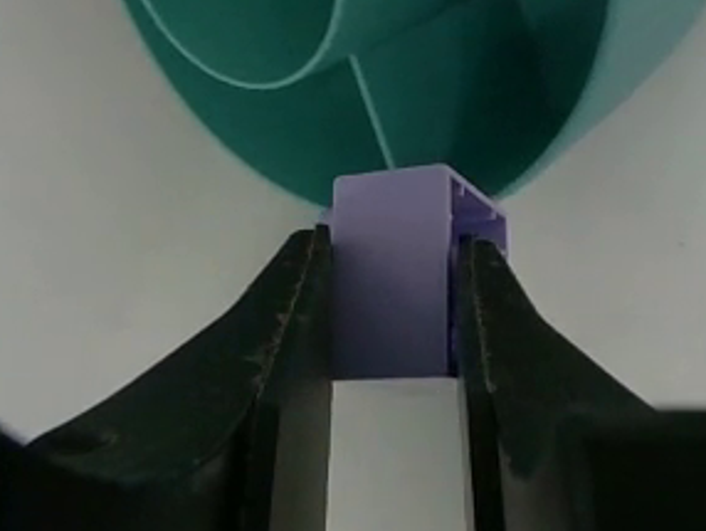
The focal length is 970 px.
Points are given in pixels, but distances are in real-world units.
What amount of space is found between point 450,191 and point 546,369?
54mm

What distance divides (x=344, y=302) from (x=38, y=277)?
0.938 feet

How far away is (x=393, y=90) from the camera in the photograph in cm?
21.9

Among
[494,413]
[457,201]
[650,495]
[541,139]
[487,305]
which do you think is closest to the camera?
[650,495]

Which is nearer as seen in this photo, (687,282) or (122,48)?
(687,282)

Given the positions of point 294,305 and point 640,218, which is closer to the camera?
point 294,305

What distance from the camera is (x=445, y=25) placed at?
0.760ft

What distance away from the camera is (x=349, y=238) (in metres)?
0.144

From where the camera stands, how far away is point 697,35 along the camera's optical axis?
0.832ft

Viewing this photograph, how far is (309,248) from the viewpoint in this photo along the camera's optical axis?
0.139 m

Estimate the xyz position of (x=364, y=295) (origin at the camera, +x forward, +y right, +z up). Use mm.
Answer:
(142, 2, -4)

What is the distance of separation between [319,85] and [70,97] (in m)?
0.200

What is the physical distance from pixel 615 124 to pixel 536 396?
21.6 cm

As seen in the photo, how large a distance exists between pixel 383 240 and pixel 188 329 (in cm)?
29.6

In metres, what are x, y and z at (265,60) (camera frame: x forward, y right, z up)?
(0.207, -0.019, 0.044)

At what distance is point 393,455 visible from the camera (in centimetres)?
45.9

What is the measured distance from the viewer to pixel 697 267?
29.0cm

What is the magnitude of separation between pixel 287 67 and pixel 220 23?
0.022m

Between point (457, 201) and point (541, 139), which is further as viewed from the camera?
point (541, 139)

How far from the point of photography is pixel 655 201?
289 millimetres

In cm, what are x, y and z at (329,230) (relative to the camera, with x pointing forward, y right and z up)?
(14.7, -0.3, 0.5)

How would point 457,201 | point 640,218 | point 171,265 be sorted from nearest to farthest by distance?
1. point 457,201
2. point 640,218
3. point 171,265

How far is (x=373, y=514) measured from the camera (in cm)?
44.7
